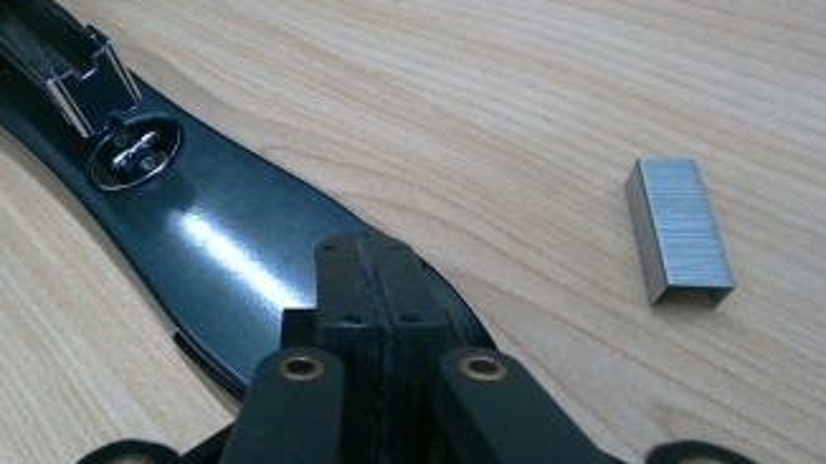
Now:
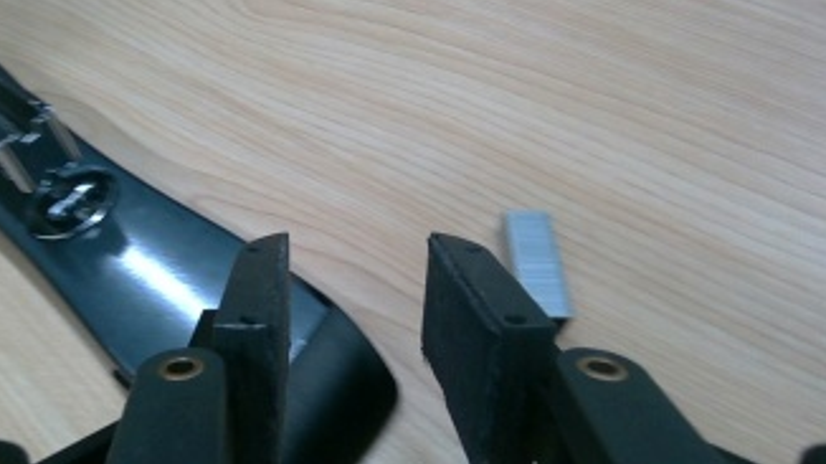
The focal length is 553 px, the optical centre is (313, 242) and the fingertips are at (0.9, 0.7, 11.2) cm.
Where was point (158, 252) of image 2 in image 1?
[226, 205]
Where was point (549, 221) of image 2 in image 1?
[696, 171]
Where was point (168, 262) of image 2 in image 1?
[237, 216]
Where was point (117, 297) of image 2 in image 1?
[181, 254]
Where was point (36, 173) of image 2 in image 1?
[94, 115]
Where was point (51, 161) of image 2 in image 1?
[112, 102]
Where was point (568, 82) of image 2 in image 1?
[714, 10]
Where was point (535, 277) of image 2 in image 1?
[682, 237]
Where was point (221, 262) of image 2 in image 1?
[295, 214]
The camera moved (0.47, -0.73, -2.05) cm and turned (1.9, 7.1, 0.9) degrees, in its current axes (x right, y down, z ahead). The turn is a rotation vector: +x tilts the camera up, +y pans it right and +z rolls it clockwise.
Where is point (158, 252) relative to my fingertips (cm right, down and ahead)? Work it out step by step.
Match in image 1: (226, 205)
Lens distortion: small
Without the rotation = (226, 205) rotated by (-1.9, -7.1, -0.9) degrees = (154, 225)
Parallax in y = 225 - 252 = -27 px
Pixels from centre = 225 - 242 = -17 px
Depth = (focal length * move down - pixels from centre * move ahead) / parallax = (553 * (-0.73) - (-17) * (-2.05)) / (-27) = (-403.69 - 34.85) / (-27) = -438.54 / (-27) = 16.2 cm
Right of the camera = (x - centre x) * depth / focal length = (158 - 313) * 16.2 / 553 = -4.5 cm
Down from the camera = (y - centre y) * depth / focal length = (252 - 242) * 16.2 / 553 = 0.3 cm
Offset = (right, down, depth) - fingertips = (-4.5, 0.3, 16.2) - (0.9, 0.7, 11.2) = (-5.4, -0.4, 5.0) cm
Would closing now pinch that exact spot? no
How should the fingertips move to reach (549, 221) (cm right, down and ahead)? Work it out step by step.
Match in image 1: (696, 171)
Lens distortion: small
Without the rotation = (696, 171) rotated by (-1.9, -7.1, -0.9) degrees = (600, 189)
Parallax in x = 600 - 549 = 51 px
Pixels from centre = 600 - 313 = 287 px
Depth = (focal length * move right - pixels from centre * move ahead) / parallax = (553 * 0.47 - 287 * (-2.05)) / 51 = (259.91 - (-588.35)) / 51 = 848.26 / 51 = 16.6 cm
Right of the camera = (x - centre x) * depth / focal length = (549 - 313) * 16.6 / 553 = 7.1 cm
Down from the camera = (y - centre y) * depth / focal length = (221 - 242) * 16.6 / 553 = -0.6 cm
Offset = (right, down, depth) - fingertips = (7.1, -0.6, 16.6) - (0.9, 0.7, 11.2) = (6.2, -1.3, 5.4) cm
Would closing now pinch that exact spot? no
